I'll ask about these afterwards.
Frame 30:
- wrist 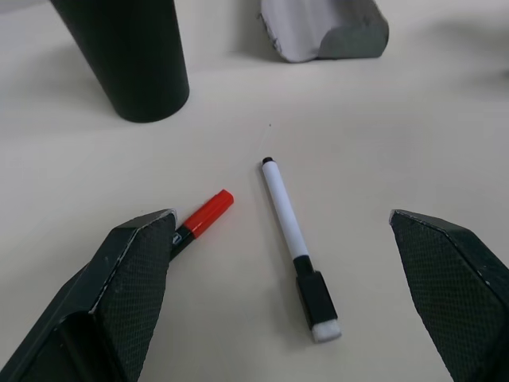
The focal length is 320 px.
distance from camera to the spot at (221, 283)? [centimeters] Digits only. 16.4
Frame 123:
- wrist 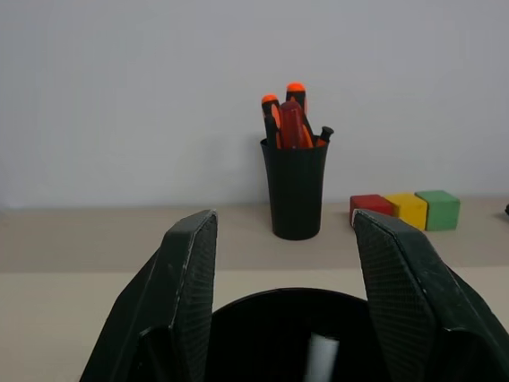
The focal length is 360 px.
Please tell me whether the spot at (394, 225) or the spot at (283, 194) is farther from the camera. spot at (283, 194)
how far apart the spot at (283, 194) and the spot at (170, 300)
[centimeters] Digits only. 37.1
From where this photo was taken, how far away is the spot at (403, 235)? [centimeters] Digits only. 7.7
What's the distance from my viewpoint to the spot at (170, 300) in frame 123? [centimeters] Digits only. 6.3
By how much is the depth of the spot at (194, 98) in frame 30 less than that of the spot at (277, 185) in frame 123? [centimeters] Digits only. 17.9
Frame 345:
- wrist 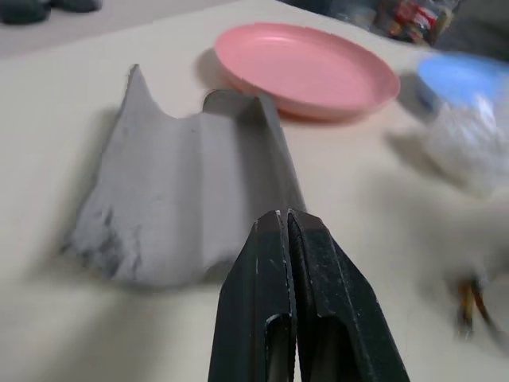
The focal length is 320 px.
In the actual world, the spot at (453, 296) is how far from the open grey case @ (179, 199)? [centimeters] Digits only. 16.4
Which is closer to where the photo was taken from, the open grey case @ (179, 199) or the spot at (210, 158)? open grey case @ (179, 199)
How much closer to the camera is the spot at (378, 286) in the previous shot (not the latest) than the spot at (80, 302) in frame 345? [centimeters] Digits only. 5.3
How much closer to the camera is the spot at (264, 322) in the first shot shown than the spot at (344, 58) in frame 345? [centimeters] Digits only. 22.9
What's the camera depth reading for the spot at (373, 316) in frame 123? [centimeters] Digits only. 9.2
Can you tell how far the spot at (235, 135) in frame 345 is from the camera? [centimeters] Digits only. 23.8
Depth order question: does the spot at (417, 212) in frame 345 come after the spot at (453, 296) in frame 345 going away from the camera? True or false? true
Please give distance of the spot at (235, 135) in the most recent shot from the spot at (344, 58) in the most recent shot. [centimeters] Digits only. 22.2
